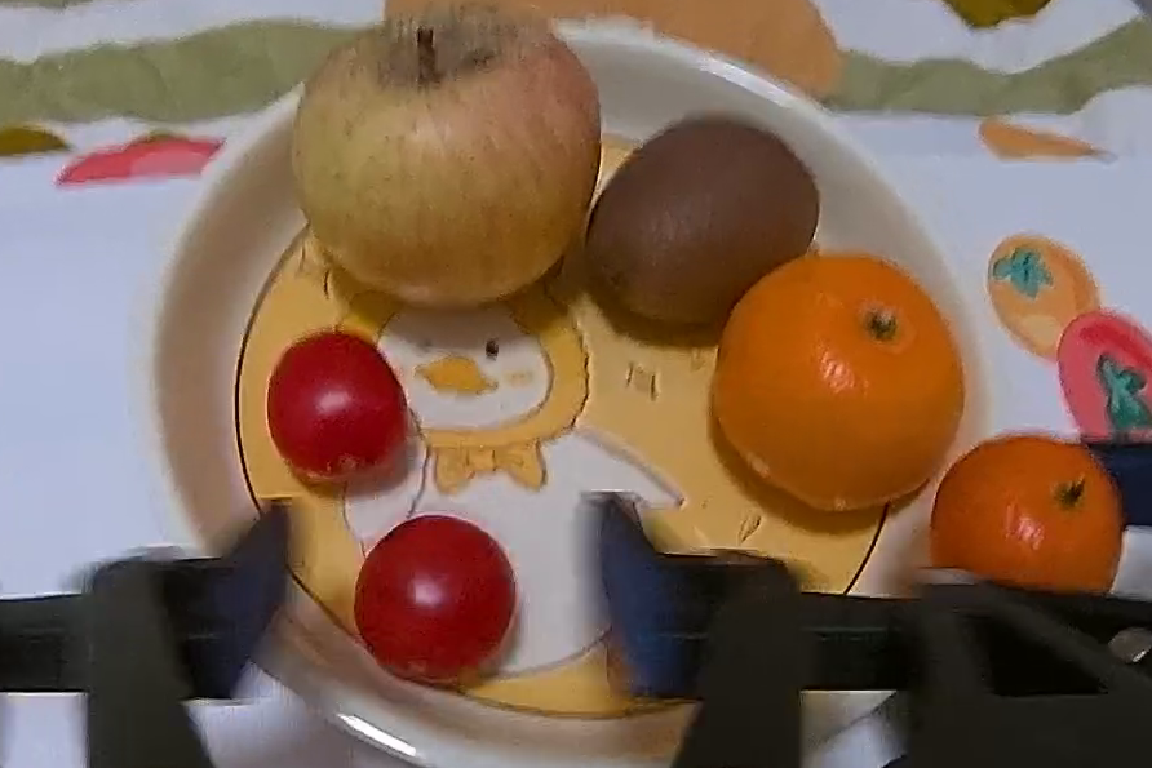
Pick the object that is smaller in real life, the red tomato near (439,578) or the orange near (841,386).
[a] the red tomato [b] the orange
a
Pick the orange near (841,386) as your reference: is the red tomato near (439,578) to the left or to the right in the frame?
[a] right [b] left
b
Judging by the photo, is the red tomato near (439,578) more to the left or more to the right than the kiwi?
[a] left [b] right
a
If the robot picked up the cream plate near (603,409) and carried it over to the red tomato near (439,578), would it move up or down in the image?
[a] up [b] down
b
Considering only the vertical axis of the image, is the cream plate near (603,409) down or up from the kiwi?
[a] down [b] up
a
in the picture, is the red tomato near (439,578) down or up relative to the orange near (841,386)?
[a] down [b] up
a
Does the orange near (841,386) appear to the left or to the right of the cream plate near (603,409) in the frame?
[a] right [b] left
a
